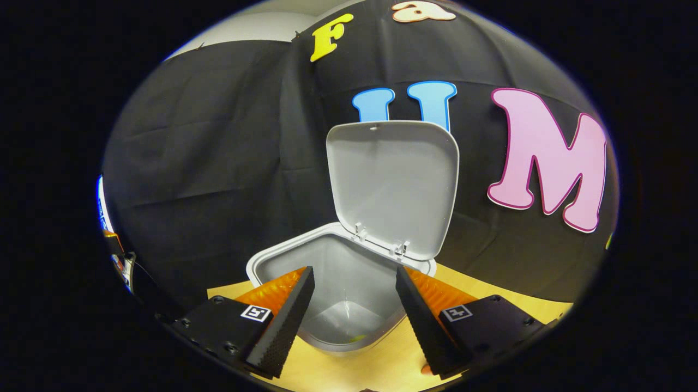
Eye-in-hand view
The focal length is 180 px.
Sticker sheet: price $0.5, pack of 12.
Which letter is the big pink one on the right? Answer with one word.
M
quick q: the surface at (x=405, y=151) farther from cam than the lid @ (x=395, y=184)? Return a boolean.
False
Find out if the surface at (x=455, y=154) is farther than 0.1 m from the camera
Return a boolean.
True
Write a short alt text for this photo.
A two-fingered gripper reaches toward an open grey container in front of a black cloth decorated with colourful letters.
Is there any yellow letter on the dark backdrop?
Yes, there is.
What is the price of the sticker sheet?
The sticker sheet costs $0.5.
